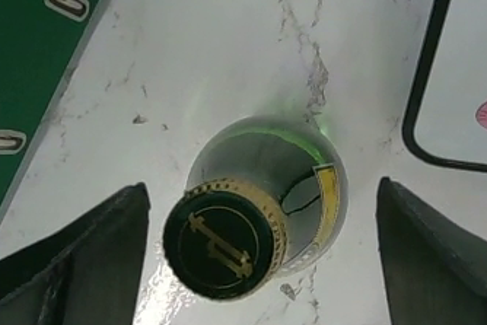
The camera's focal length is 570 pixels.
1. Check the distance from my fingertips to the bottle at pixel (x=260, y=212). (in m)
0.02
